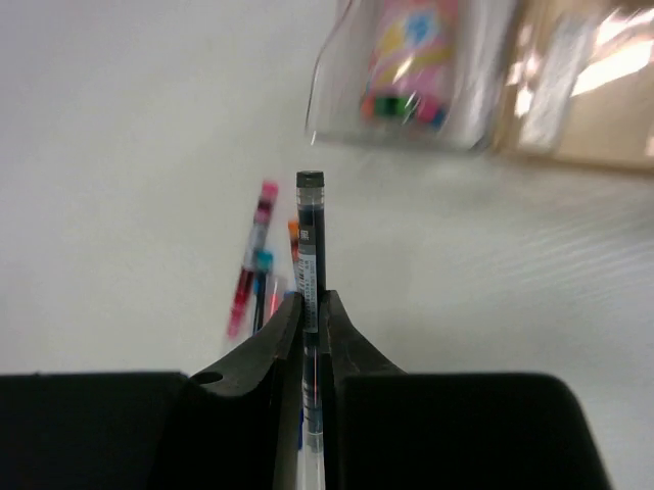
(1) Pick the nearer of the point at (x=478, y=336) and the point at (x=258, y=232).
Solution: point at (x=478, y=336)
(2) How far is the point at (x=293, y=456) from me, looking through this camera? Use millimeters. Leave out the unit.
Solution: 98
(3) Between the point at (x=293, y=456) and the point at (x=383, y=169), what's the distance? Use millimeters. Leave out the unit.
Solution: 171
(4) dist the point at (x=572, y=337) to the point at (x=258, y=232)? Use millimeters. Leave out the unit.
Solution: 191
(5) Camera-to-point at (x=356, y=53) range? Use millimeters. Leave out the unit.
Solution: 235
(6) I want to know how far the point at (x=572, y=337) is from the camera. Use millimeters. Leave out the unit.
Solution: 200
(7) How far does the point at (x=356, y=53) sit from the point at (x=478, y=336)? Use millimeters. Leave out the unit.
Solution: 175
